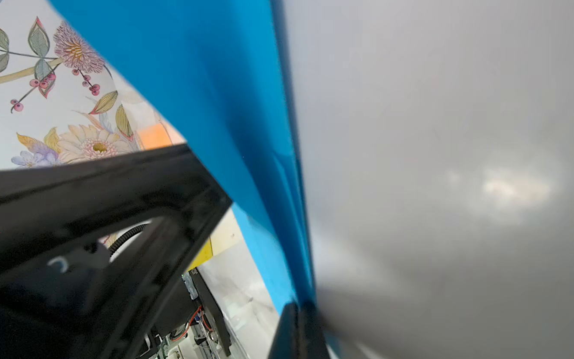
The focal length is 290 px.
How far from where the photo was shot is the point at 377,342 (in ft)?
0.233

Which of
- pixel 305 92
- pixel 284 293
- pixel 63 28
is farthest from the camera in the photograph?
pixel 63 28

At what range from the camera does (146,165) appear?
0.211 ft

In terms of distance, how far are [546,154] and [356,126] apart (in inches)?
0.99

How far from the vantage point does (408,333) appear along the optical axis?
59mm

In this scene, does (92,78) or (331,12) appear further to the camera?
(92,78)

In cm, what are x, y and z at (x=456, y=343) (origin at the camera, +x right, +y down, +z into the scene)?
(2.8, 2.5, 4.9)

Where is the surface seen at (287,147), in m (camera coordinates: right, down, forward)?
(0.000, -0.007, 0.065)

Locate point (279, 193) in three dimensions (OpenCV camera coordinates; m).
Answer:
(-0.002, 0.003, 0.074)

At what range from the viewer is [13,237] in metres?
0.056

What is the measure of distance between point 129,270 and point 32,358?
0.026 meters

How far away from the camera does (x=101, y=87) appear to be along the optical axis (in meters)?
0.568

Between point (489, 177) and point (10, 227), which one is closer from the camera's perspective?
point (489, 177)

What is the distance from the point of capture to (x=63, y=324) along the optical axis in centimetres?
8.4

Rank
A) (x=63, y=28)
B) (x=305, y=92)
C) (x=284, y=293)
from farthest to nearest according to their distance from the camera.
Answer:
(x=63, y=28) > (x=284, y=293) > (x=305, y=92)

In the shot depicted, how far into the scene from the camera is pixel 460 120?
3.3 centimetres

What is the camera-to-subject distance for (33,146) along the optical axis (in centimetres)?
54.2

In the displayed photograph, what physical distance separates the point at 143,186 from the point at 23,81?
0.638 metres

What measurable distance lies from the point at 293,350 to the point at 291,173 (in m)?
0.042

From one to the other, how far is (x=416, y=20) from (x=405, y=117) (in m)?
0.012

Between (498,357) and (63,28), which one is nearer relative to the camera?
(498,357)

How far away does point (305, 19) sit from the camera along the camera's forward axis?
0.046m
